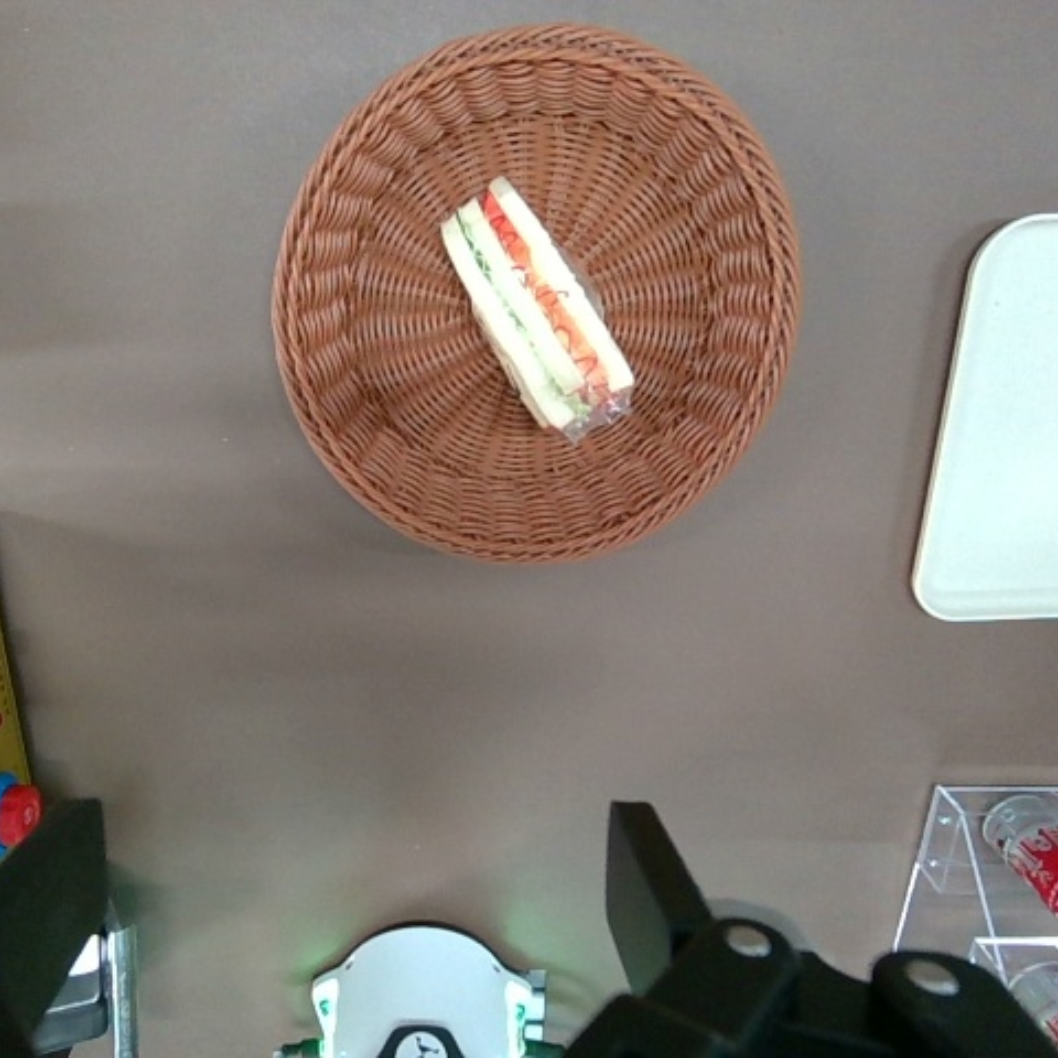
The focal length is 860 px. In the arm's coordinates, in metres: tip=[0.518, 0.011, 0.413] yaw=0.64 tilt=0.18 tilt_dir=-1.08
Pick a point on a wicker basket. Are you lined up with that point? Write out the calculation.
Wicker basket: at (644, 170)
Where the gripper would land: (420, 409)
Offset right in the picture: about 0.130 m
Offset up in the picture: about 0.138 m
Picture right, in the arm's axes = (cos(yaw), sin(yaw)) = (cos(0.64), sin(0.64)) = (0.802, 0.597)
Picture up, in the arm's axes = (-sin(yaw), cos(yaw)) = (-0.597, 0.802)
Move = offset right * picture right + offset up * picture up = 0.130 * (0.802, 0.597) + 0.138 * (-0.597, 0.802) = (0.022, 0.188) m
New position = tip + move = (0.518, 0.011) + (0.022, 0.188) = (0.540, 0.199) m
Distance to move = sqrt(0.022^2 + 0.188^2) = 0.189 m
Lined up (within 0.02 m)? 0.189 >= 0.02, so no
